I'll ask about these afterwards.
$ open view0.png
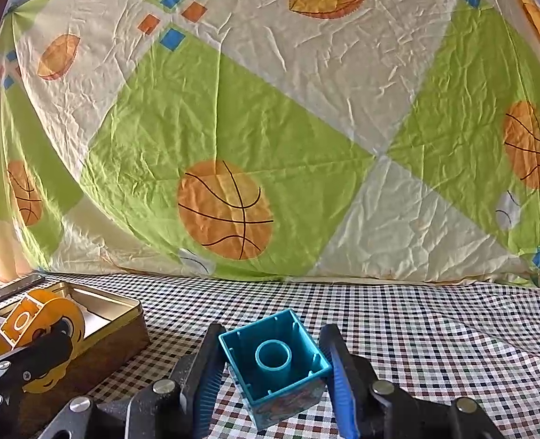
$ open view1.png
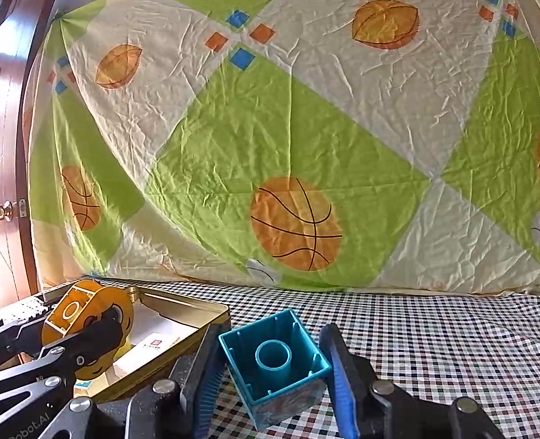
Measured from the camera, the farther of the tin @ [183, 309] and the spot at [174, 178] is the spot at [174, 178].
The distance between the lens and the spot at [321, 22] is 17 in.
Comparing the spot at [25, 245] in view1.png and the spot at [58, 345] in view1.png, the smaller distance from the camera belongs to the spot at [58, 345] in view1.png.
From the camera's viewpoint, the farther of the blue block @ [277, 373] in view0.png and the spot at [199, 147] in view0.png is the spot at [199, 147] in view0.png.
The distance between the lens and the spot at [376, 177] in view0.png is 16 in.
